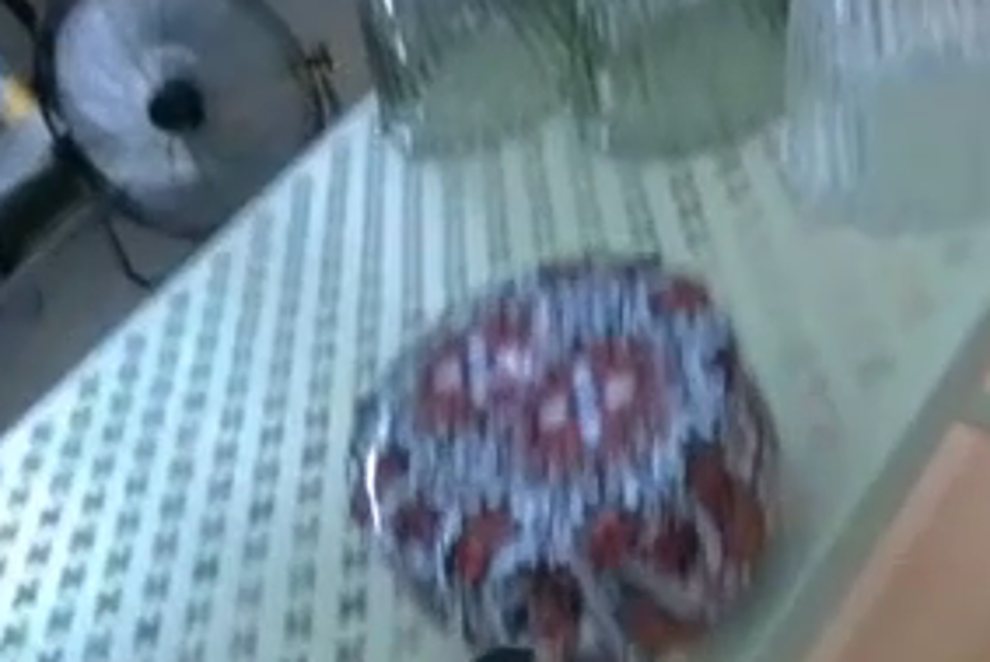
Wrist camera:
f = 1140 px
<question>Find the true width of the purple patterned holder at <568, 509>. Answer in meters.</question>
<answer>~0.057 meters</answer>
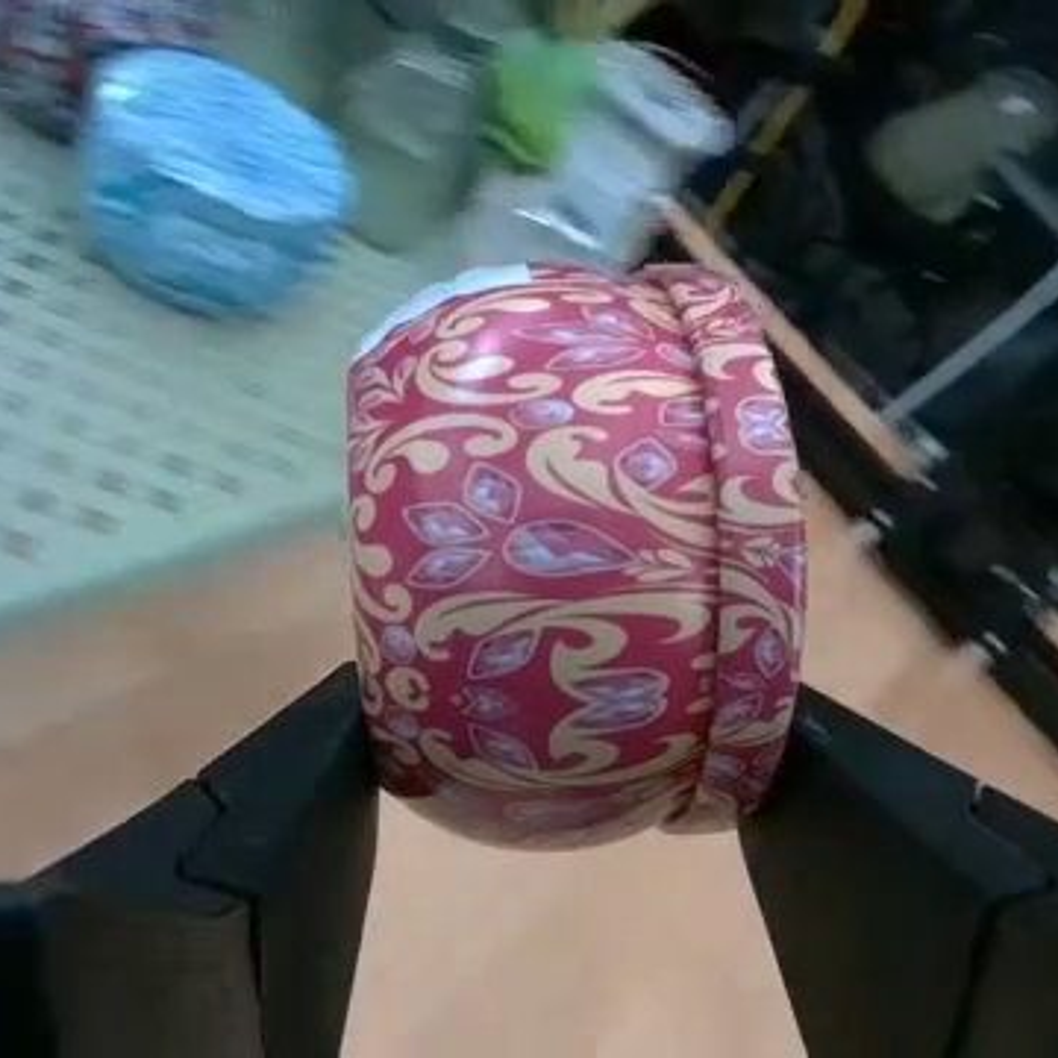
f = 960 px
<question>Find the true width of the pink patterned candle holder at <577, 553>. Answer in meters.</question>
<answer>~0.040 meters</answer>
